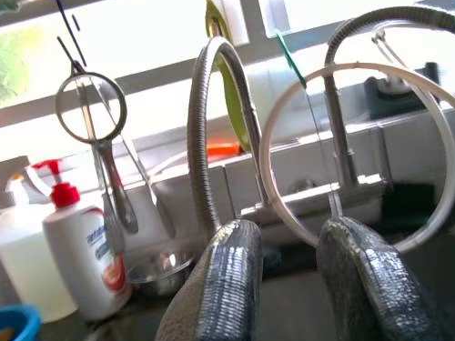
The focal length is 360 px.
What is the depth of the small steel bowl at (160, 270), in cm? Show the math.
True size ≈ 5.6 cm
Endpoints: (160, 253), (160, 295)
Size in pixels = 295 - 253 = 42 px
Depth = focal length × true size / size in pixels = 360 × 5.6 / 42 = 48.0 cm
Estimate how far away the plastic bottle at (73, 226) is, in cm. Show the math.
True size ≈ 19.1 cm
Endpoints: (45, 161), (112, 312)
Size in pixels = √((112 - 45)² + (312 - 161)²) = 165 px
Depth = focal length × true size / size in pixels = 360 × 19.1 / 165 = 41.7 cm
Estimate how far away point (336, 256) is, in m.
0.086
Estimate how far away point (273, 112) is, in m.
0.405
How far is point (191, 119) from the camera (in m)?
0.261
